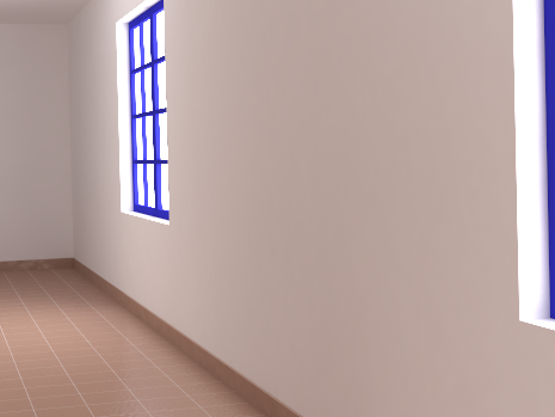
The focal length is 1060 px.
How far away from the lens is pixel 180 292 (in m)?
6.15

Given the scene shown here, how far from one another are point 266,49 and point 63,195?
6.78 meters

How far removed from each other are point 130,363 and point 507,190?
11.7 ft

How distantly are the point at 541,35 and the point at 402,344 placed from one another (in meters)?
1.10

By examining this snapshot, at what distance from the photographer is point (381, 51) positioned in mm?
3305

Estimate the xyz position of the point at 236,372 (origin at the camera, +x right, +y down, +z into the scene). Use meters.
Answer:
(-0.19, 0.77, 5.03)

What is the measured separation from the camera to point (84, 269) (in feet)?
33.0

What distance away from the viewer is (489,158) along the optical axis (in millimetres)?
2698

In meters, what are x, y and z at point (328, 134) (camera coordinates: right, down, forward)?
(0.18, -0.26, 3.77)

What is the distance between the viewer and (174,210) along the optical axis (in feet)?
20.4

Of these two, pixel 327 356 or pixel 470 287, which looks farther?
pixel 327 356

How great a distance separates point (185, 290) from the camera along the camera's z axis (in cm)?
603

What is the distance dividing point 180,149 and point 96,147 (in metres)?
3.28

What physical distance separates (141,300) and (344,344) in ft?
12.5

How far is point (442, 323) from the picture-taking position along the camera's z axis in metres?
2.99

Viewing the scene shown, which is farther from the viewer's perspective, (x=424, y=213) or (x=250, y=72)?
(x=250, y=72)

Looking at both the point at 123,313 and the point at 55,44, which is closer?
the point at 123,313

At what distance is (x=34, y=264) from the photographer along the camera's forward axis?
10757 mm

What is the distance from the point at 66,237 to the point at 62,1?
271cm

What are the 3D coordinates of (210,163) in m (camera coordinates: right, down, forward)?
(-0.34, -0.23, 5.38)

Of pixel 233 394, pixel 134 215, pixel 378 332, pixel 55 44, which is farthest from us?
pixel 55 44

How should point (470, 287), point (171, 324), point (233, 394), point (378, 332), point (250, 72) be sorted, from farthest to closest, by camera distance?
point (171, 324)
point (233, 394)
point (250, 72)
point (378, 332)
point (470, 287)

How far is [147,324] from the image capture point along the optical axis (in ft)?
23.3
